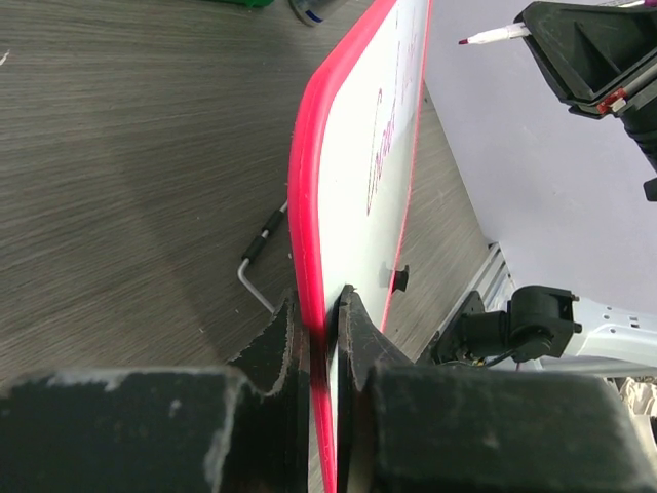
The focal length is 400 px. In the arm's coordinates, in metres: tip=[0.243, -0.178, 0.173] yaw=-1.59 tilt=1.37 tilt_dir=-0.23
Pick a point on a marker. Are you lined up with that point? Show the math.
Marker: at (511, 31)
Spot straight below the gripper: (137, 348)
Gap right in the picture ≈ 0.143 m
Gap up in the picture ≈ 0.222 m
Picture right, in the arm's axes = (cos(yaw), sin(yaw)) = (cos(-1.59), sin(-1.59)) = (-0.019, -1.000)
Picture up, in the arm's axes = (-sin(yaw), cos(yaw)) = (1.000, -0.019)
Move = gap right × picture right + gap up × picture up = 0.143 × (-0.019, -1.000) + 0.222 × (1.000, -0.019) = (0.219, -0.147) m
New position = tip + move = (0.243, -0.178) + (0.219, -0.147) = (0.462, -0.325) m
Length of the move = √(0.219² + (-0.147)²) = 0.264 m
Lined up (within 0.02 m)? 0.264 ≥ 0.02, so no
